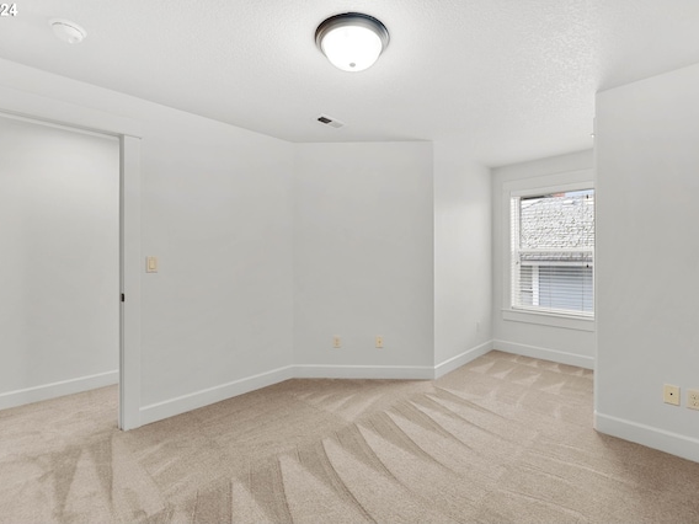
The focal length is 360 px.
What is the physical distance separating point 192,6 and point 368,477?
255cm

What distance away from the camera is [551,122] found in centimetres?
309

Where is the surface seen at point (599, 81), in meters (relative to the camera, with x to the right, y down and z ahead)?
(1.67, -1.20, 2.34)

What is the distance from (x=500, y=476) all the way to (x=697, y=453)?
1256 mm

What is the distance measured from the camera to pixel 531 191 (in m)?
4.35

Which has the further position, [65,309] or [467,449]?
[65,309]

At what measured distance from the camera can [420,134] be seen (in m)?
3.39

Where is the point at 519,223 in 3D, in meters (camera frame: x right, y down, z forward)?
(2.20, -0.50, 4.55)

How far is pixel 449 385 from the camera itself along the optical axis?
11.2ft

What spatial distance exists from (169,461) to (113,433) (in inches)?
27.1

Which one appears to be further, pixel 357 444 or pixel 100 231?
pixel 100 231

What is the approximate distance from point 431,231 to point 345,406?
6.06ft

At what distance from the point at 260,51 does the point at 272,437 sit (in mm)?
2435

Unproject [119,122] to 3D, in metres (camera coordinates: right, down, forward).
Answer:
(-1.63, -0.99, 2.56)

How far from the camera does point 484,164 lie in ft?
14.7

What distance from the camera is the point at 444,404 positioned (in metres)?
2.98

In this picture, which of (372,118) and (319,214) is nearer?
(372,118)

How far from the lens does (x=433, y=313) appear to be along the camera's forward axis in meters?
3.61

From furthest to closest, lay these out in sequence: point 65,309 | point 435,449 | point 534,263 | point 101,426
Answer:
point 534,263 > point 65,309 > point 101,426 > point 435,449

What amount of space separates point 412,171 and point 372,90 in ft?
4.10

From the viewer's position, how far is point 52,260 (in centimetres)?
332

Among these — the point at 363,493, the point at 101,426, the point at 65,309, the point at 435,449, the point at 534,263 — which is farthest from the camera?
the point at 534,263

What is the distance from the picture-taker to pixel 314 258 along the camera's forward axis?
3689 mm
